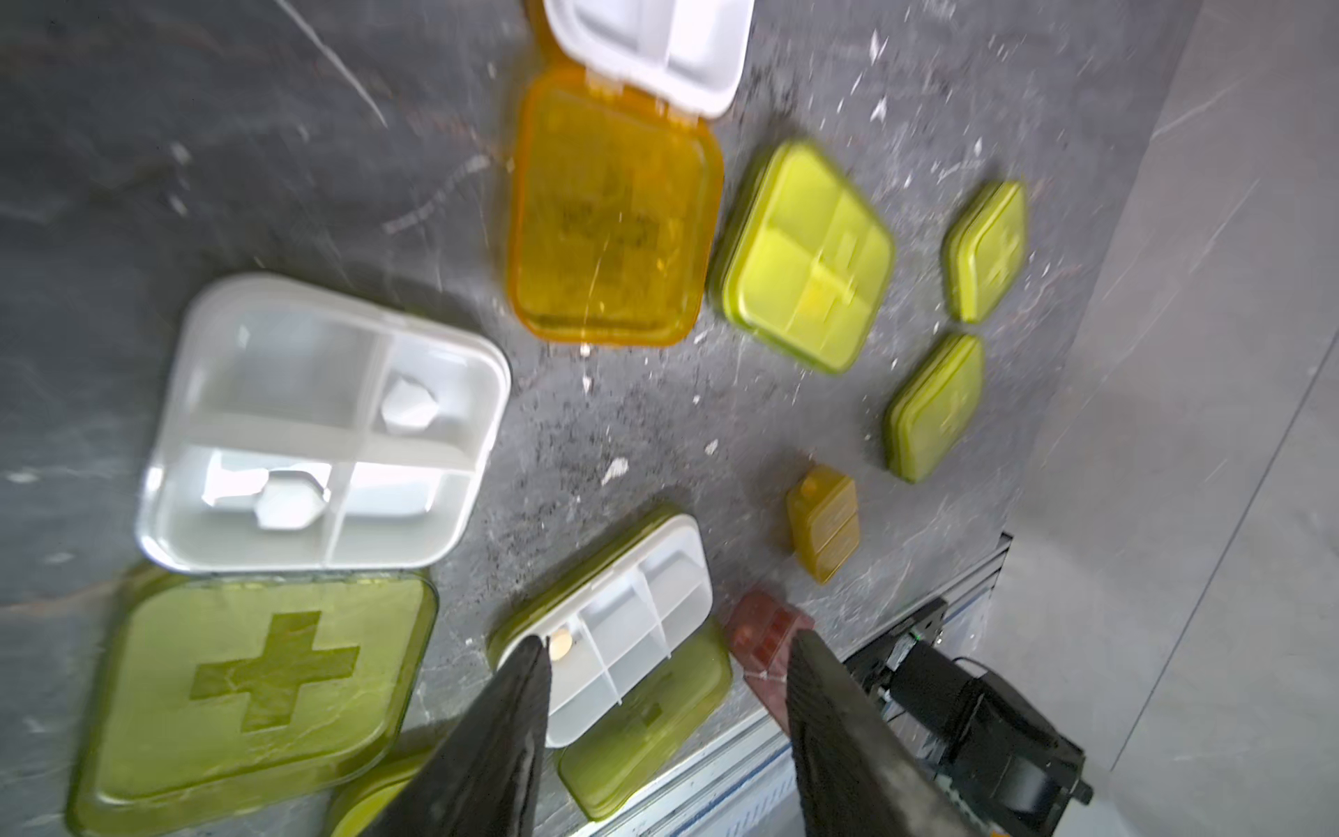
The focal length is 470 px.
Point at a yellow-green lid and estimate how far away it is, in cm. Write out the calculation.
Pixel: (936, 402)
Edge pixels: (889, 467), (982, 346)
Size in pixels = sqrt((982 - 889)**2 + (467 - 346)**2) = 153 px
True size ~ 10.2 cm
Distance = focal length * true size / size in pixels = 470 * 10.2 / 153 = 31.3 cm
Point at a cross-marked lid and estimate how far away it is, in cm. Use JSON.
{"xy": [806, 254], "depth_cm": 18.6}
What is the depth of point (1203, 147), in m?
0.502
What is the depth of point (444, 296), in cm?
13.2
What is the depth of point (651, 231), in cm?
16.2
